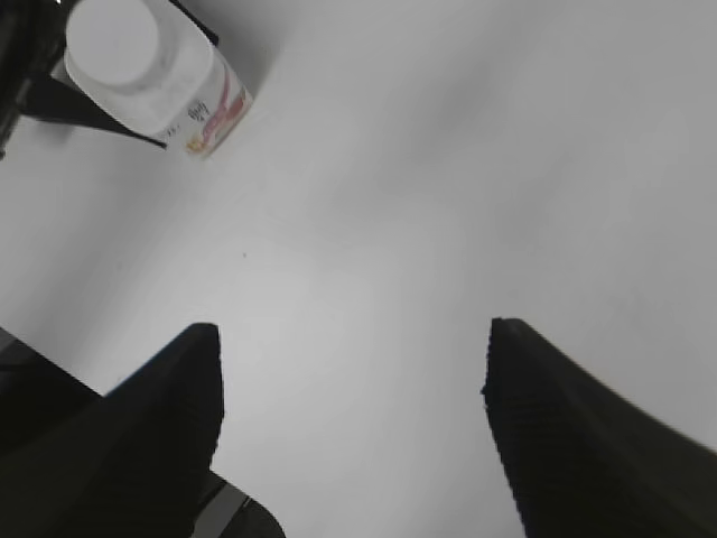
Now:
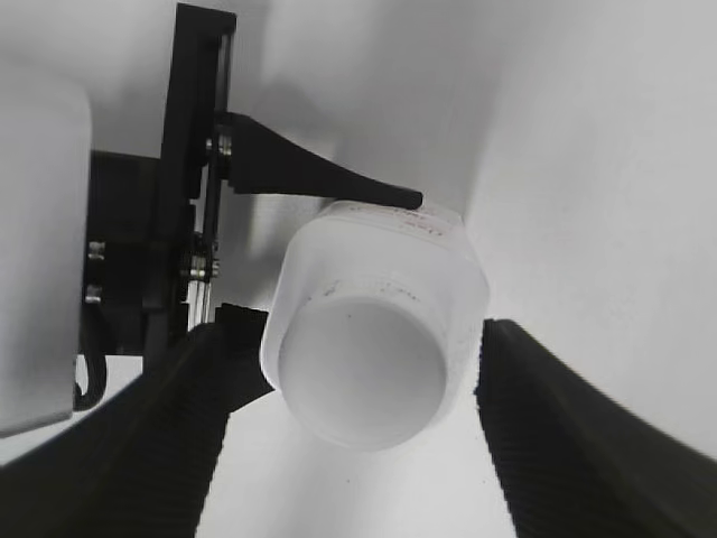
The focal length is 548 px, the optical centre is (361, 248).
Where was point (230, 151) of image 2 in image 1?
out of view
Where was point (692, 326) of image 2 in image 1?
[392, 216]
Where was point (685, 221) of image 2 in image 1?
[402, 142]
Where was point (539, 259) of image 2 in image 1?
[310, 138]
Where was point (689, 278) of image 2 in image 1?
[397, 181]
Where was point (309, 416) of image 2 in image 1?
[99, 37]
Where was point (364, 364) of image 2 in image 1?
[138, 17]
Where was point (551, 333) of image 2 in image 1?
[305, 193]
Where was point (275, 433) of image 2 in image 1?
[88, 210]
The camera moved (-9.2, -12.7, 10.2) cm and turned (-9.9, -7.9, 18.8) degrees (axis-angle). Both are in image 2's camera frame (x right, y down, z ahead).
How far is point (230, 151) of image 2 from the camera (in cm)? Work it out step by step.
Match in image 1: out of view, so can't triangulate
Depth ≈ 16.6 cm
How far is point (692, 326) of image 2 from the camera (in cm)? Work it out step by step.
Match in image 1: (392, 216)
Lens distortion: small
With the camera's turn undone = (392, 216) rotated by (9.9, 7.9, -18.8) degrees = (441, 98)
Shift in x = 441 − 692 = -251 px
Pixels from centre = 441 − 361 = 80 px
Depth = (focal length × move right − pixels from centre × move ahead) ÷ shift = (548 × (-9.2) − 80 × 10.2) ÷ (-251) = (-5041.6 − 816) ÷ (-251) = -5857.6 ÷ (-251) = 23.3 cm
